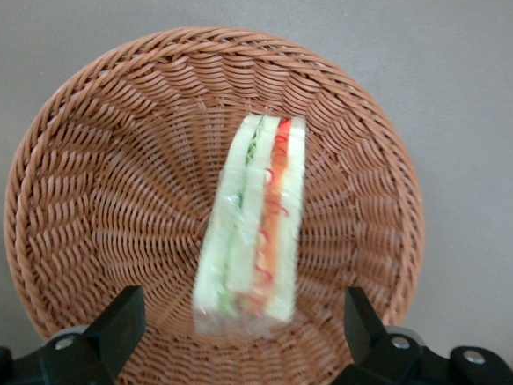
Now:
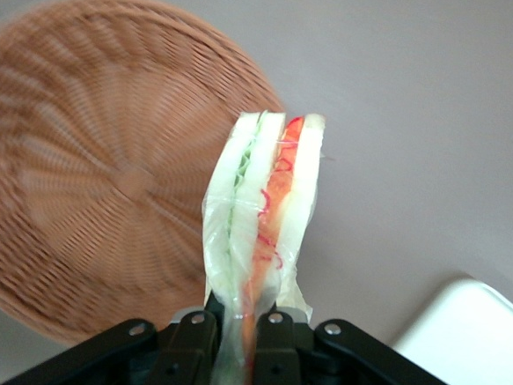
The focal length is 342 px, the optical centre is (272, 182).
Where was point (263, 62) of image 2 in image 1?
[360, 84]
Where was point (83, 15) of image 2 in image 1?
[163, 56]
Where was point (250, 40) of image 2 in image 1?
[344, 59]
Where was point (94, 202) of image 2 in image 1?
[178, 258]
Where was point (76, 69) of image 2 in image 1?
[148, 112]
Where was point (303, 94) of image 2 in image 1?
[407, 118]
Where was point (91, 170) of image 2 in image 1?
[172, 224]
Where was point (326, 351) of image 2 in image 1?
on the gripper
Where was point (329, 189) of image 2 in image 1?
[438, 224]
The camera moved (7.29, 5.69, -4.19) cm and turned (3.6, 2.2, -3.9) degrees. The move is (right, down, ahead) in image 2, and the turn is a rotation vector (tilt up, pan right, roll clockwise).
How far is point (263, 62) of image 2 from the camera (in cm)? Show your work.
Same point in image 1: (360, 84)
Lens distortion: small
With the camera's turn undone = (360, 84) rotated by (-3.6, -2.2, 3.9) degrees = (350, 113)
Disparity in x = 350 - 263 = 87 px
Pixels from centre = 350 - 272 = 78 px
Depth = (focal length * move right - pixels from centre * move ahead) / disparity = (342 * 7.29 - 78 * (-4.19)) / 87 = (2493.18 - (-326.82)) / 87 = 2820 / 87 = 32.4 cm
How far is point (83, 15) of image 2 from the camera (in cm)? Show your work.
Same point in image 1: (163, 56)
Lens distortion: small
With the camera's turn undone = (163, 56) rotated by (-3.6, -2.2, 3.9) degrees = (159, 71)
Disparity in x = 159 - 83 = 76 px
Pixels from centre = 159 - 272 = -113 px
Depth = (focal length * move right - pixels from centre * move ahead) / disparity = (342 * 7.29 - (-113) * (-4.19)) / 76 = (2493.18 - 473.47) / 76 = 2019.71 / 76 = 26.6 cm
